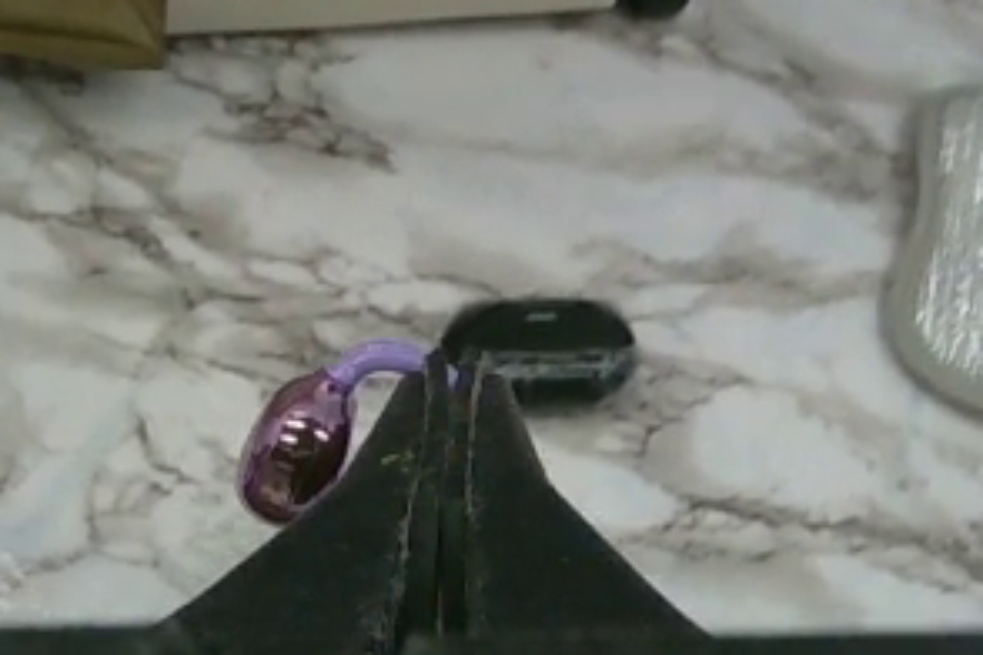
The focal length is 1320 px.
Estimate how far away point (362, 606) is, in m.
0.09
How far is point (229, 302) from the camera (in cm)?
45.6
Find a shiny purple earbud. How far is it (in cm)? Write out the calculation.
Position in the image: (295, 446)
Edge pixels: (252, 506), (377, 341)
Size in the image = sqrt((377 - 252)^2 + (506 - 341)^2) = 207 px
Physical size ≈ 2.3 cm
Depth = focal length * physical size / size in the image = 1320 * 2.3 / 207 = 14.7 cm
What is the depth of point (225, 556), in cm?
40.7
